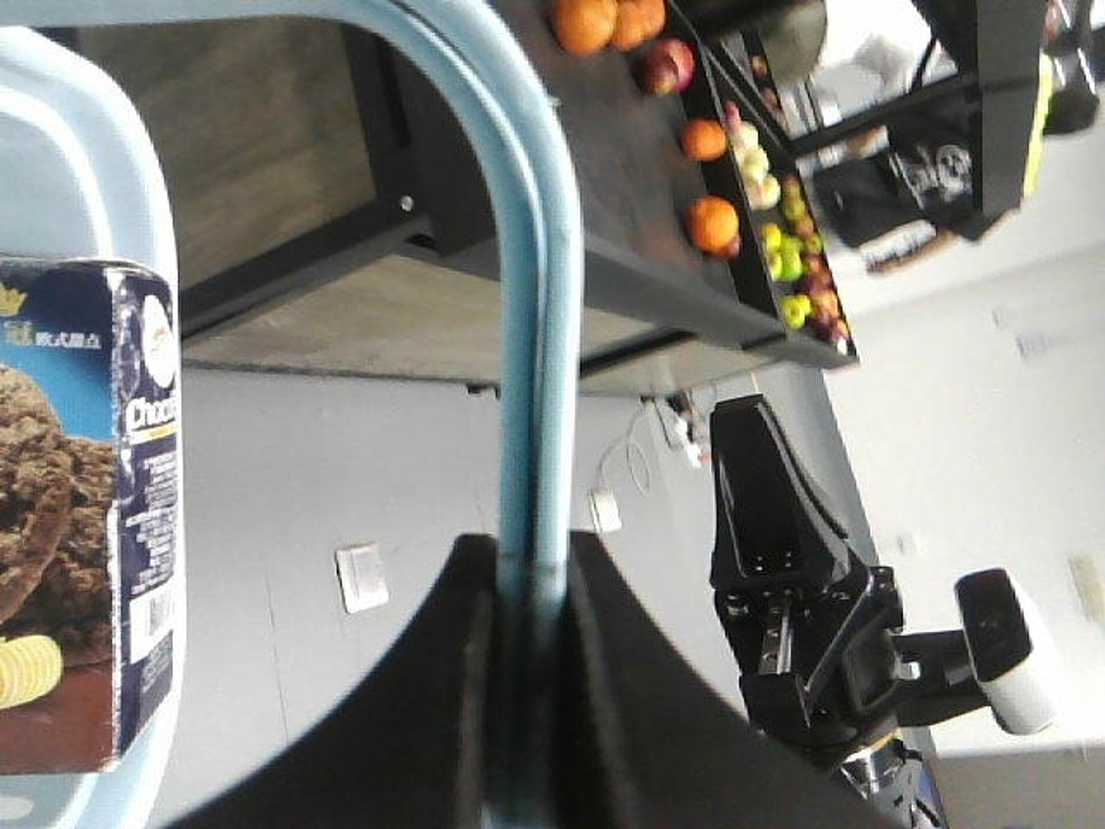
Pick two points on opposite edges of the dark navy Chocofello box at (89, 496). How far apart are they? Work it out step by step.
Real span ~ 13.3 cm
Opposite edges: (89, 261), (89, 769)
Span in the image = 769 - 261 = 508 px
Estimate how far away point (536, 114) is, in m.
0.096
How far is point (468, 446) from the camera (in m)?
1.961
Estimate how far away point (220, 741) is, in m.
1.181
